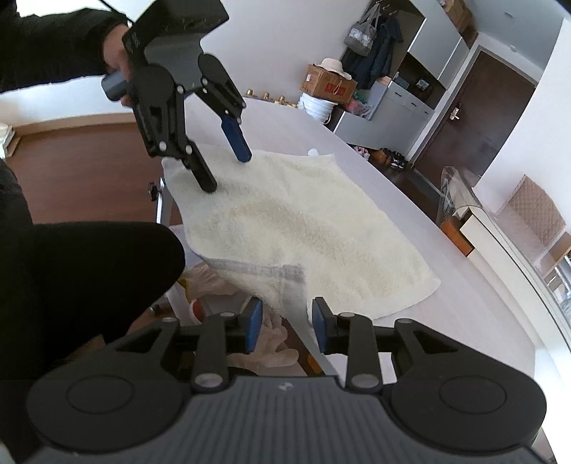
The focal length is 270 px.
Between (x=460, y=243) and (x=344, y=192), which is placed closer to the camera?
(x=344, y=192)

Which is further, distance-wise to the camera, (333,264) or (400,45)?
(400,45)

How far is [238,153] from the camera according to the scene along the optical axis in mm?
291

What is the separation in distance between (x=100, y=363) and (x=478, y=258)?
0.530 m

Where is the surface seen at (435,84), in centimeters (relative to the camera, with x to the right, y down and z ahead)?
(191.9, -201.7, 254.8)

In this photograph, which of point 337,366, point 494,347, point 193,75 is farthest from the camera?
point 494,347

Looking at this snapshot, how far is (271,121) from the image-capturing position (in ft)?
1.571

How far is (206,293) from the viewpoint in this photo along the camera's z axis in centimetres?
46.6

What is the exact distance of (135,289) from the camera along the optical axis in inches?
13.22

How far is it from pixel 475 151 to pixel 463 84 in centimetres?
94.2

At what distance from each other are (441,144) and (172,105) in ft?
12.154

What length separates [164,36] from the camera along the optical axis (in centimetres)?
16.1

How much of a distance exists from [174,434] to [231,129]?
292 millimetres

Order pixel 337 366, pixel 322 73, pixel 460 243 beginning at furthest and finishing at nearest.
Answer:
pixel 322 73 → pixel 460 243 → pixel 337 366

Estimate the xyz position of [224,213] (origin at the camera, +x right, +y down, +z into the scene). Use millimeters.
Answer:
(-57, -25, 236)

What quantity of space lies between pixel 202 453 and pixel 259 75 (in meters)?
2.207

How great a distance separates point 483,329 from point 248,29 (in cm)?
207.5

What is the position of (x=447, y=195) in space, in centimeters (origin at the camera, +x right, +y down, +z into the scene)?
(35.7, -10.1, 50.2)

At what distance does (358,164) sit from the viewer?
49.6 centimetres

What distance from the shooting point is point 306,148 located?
0.437m

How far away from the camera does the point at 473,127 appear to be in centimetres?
252.4

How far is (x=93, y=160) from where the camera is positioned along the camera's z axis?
1.184m

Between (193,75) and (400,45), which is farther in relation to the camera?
(400,45)
